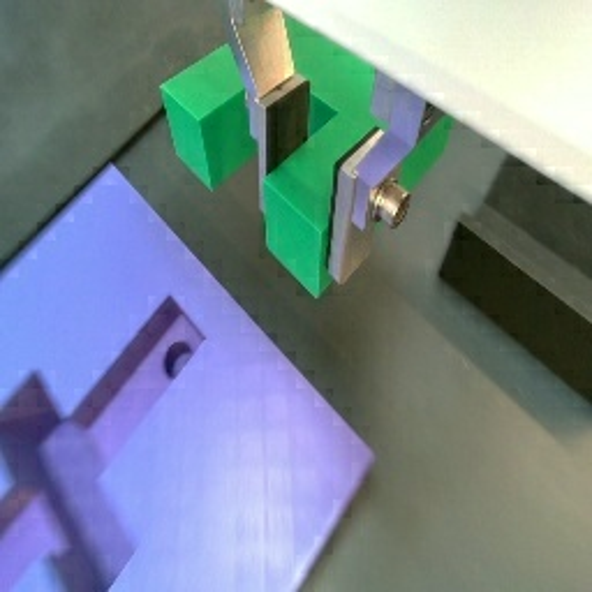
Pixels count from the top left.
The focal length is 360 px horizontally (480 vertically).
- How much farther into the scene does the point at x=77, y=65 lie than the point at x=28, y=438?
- Just about 87 mm.
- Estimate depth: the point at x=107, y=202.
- That's 247 mm.
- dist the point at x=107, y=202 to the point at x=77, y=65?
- 135 mm or so.
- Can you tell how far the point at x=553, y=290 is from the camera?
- 197 mm.
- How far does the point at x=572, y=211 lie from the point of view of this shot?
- The depth is 241 mm.
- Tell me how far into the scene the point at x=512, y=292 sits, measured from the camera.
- About 218 mm.
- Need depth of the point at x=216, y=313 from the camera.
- 208 mm.
